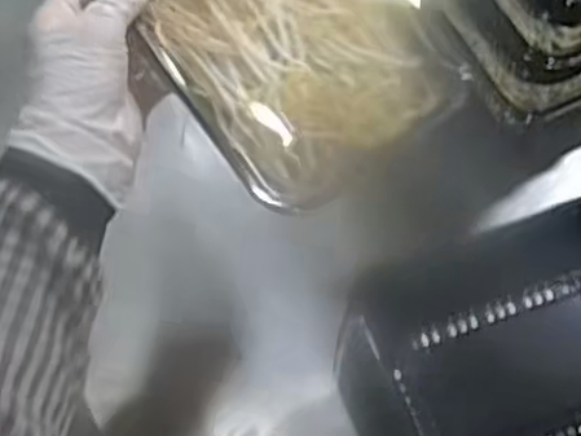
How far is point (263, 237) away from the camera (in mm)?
681

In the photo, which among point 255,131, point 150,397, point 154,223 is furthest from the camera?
point 154,223

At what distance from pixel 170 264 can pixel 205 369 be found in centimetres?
9.3

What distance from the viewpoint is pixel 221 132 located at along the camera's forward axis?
48.1 centimetres

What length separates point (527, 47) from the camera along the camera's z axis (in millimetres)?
620

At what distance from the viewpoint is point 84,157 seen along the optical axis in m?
0.44

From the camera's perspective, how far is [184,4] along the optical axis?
50.5 centimetres

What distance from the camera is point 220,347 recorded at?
0.64 metres

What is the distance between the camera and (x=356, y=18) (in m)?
0.49

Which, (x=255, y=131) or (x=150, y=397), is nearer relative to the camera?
(x=255, y=131)

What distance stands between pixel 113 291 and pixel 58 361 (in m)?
0.28

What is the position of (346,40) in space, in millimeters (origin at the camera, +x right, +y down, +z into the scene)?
(28, -89, 483)

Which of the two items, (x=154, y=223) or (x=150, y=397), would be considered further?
(x=154, y=223)

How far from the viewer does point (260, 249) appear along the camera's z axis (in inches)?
26.70

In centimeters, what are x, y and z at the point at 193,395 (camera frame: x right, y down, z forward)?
(-6.4, 11.8, 62.3)

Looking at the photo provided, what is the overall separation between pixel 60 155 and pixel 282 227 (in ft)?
0.88

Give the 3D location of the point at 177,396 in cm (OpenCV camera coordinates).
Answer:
(-7.4, 11.8, 62.2)

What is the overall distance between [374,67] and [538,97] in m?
0.21

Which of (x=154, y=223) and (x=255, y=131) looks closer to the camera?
(x=255, y=131)

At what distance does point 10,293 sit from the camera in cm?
39.9

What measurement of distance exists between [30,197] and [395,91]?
18.8 centimetres

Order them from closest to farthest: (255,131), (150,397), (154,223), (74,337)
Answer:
(74,337) < (255,131) < (150,397) < (154,223)
